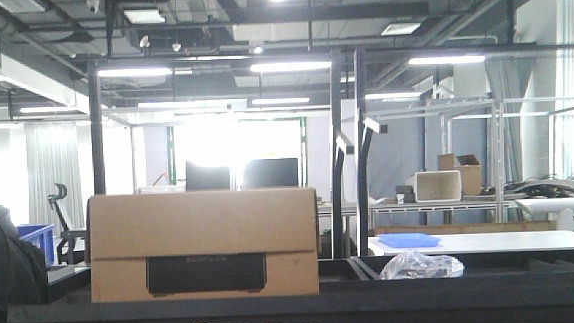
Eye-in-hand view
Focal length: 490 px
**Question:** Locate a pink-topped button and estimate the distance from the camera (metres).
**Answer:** Not found.

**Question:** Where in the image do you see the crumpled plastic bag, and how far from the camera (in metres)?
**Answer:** column 421, row 266, 1.71m

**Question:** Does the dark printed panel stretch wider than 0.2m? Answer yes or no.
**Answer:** No.

